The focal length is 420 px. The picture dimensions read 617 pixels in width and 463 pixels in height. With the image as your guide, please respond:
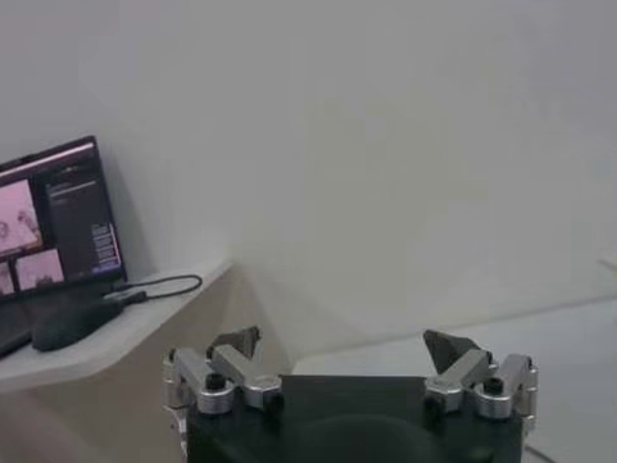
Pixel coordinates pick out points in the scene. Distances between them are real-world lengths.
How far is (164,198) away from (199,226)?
0.248 feet

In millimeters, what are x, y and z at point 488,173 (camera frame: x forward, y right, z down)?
(611, 266, -85)

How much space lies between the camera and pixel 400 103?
61.7 cm

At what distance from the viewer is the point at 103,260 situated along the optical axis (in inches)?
28.31

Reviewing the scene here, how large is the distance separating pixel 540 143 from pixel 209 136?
50.2 centimetres

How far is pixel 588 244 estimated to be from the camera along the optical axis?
1.971 feet

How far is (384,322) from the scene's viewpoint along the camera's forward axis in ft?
2.266

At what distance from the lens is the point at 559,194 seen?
59.6cm

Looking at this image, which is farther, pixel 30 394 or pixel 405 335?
pixel 30 394

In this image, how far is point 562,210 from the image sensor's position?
0.600 m

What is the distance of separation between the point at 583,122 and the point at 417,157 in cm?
23.2

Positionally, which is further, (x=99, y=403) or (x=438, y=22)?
(x=99, y=403)

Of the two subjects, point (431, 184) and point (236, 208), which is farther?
point (236, 208)

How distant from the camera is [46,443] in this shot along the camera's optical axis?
879 millimetres

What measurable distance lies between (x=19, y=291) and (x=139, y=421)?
0.325m

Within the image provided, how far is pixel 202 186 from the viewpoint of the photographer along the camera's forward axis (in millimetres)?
705

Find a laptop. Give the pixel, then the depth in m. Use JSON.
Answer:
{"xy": [28, 232], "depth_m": 0.751}

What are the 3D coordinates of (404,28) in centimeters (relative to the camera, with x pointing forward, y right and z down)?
(59.5, 13.8, -28.9)
